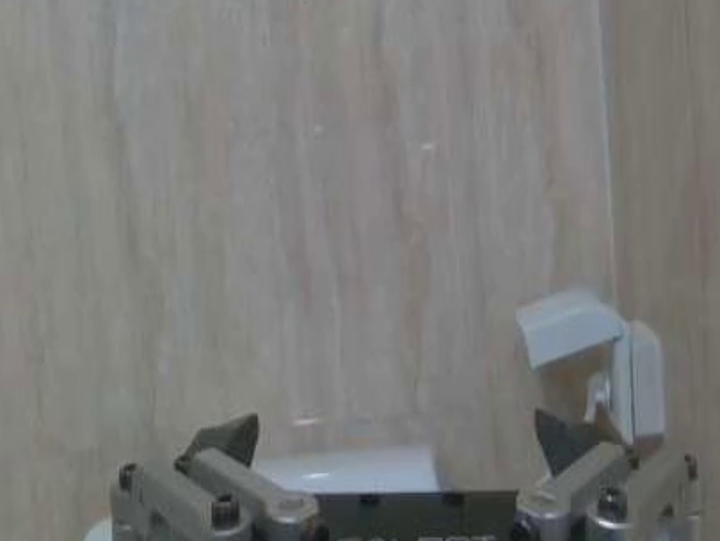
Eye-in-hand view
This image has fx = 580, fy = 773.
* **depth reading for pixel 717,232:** 20.2 inches.
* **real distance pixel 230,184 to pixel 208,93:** 4.0 inches.
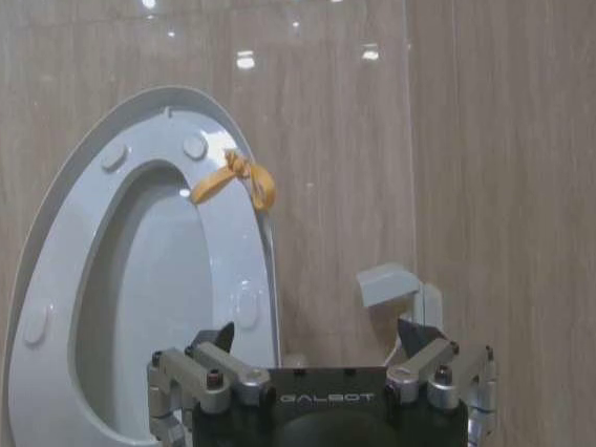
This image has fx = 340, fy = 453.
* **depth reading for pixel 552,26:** 13.7 inches.
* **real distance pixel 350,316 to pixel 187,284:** 16.3 inches.
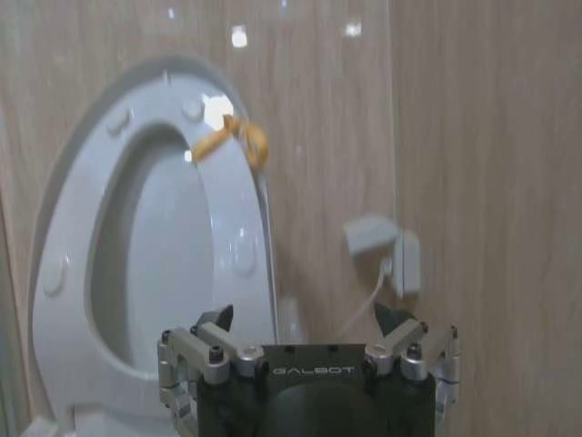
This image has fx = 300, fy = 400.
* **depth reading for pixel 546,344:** 12.6 inches.
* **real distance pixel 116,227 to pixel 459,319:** 22.5 inches.
